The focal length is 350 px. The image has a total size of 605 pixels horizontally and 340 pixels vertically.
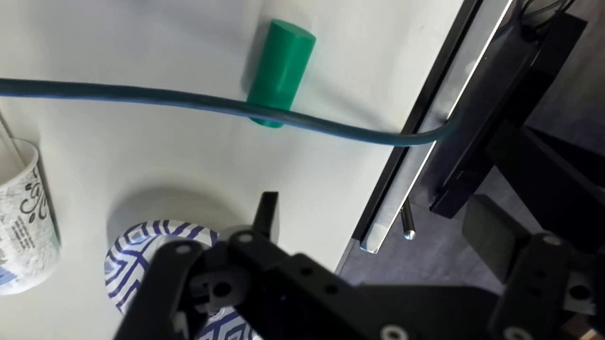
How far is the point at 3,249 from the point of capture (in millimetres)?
270

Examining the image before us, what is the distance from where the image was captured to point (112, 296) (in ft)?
1.020

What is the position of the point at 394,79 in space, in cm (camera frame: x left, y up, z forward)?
(-5.9, 6.1, 22.9)

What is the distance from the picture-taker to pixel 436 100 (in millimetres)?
280

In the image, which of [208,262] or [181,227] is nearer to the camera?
[208,262]

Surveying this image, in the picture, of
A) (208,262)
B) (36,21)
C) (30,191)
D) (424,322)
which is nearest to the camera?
(424,322)

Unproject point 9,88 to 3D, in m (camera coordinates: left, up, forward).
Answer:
(0.136, 0.038, 0.160)

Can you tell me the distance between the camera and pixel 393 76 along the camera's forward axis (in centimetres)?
22.8

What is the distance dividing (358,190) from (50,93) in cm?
20.1

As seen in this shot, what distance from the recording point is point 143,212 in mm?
310

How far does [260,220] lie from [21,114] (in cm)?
26.4

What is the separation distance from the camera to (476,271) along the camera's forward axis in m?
1.402

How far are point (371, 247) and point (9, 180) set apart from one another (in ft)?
1.007

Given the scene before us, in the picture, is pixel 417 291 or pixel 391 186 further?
pixel 391 186

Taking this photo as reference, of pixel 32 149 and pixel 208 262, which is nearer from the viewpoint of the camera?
pixel 208 262

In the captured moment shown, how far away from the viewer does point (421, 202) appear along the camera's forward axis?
1.285 m

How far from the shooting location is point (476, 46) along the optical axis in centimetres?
25.9

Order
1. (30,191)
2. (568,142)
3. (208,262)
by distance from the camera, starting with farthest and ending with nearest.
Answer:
(568,142) > (30,191) > (208,262)

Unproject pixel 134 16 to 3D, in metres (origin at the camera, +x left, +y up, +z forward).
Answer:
(0.114, 0.104, 0.232)

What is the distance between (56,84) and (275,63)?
11.2cm

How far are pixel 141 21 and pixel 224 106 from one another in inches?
3.88

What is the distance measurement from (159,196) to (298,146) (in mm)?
132

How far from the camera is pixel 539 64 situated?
2.888 ft
